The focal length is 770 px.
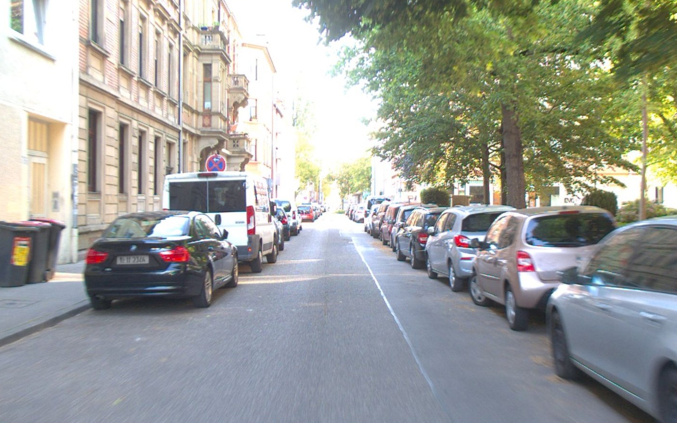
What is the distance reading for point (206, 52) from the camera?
1377 inches

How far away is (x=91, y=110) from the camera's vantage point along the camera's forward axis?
1981 cm

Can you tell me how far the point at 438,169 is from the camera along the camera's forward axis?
41999 millimetres

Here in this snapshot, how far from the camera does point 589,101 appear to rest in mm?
33985

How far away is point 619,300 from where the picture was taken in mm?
5496

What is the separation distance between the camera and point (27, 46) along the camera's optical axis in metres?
15.2

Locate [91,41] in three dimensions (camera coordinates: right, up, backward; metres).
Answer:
(-6.01, 3.96, -18.91)

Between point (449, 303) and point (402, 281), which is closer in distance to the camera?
point (449, 303)

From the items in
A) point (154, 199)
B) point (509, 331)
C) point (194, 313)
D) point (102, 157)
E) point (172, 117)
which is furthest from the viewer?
point (172, 117)

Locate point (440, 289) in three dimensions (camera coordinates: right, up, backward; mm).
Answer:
(1842, -1344, -13965)

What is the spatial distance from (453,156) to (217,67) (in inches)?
522

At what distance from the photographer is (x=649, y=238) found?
5.42 metres

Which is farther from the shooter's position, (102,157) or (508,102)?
(508,102)

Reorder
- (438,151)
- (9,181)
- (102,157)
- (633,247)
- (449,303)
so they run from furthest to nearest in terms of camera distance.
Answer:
(438,151), (102,157), (9,181), (449,303), (633,247)

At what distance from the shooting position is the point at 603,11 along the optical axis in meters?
11.2

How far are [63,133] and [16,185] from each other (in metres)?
3.12

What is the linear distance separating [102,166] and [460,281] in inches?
429

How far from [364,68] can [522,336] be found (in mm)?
20815

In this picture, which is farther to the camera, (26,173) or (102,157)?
(102,157)

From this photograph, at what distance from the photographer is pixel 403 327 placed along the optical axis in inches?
380

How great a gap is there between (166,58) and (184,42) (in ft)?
12.3

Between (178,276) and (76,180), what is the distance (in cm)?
821

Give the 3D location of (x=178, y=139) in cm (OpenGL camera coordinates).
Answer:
(-634, 273, -3070)
